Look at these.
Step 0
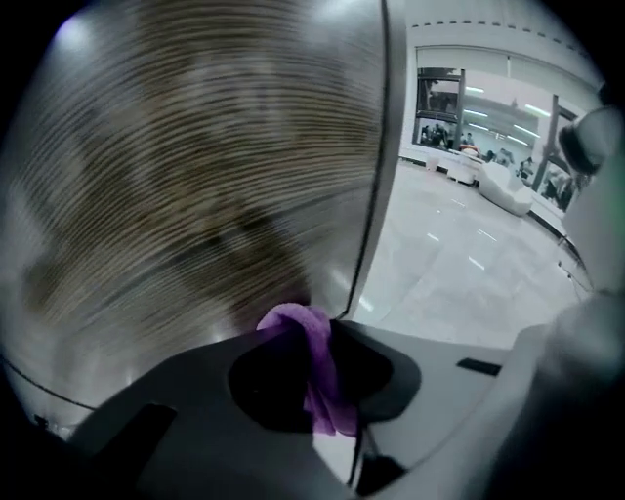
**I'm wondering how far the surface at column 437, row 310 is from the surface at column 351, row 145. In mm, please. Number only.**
543

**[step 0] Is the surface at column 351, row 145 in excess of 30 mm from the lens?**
yes

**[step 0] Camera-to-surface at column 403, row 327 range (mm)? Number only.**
352

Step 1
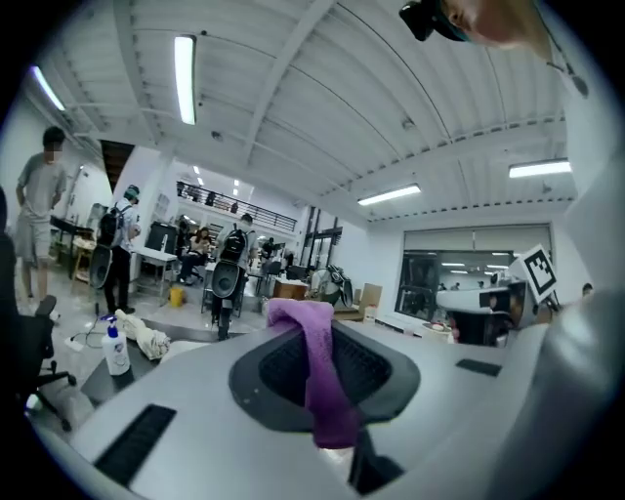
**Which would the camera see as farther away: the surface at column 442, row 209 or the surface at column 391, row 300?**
surface at column 391, row 300

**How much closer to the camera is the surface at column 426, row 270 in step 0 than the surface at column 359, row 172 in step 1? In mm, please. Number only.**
1810

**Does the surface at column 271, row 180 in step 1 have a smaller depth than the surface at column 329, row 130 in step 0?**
no

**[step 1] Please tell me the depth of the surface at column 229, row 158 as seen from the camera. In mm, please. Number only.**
2318

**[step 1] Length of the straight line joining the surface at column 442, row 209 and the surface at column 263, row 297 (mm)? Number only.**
4320

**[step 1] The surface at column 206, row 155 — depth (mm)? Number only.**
2093

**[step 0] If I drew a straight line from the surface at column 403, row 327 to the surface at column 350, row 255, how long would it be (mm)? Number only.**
398

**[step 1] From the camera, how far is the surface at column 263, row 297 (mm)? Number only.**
2874

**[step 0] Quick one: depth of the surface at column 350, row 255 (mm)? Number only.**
104

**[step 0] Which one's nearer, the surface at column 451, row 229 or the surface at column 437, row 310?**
surface at column 437, row 310

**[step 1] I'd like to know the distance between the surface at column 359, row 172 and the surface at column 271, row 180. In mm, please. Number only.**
1730

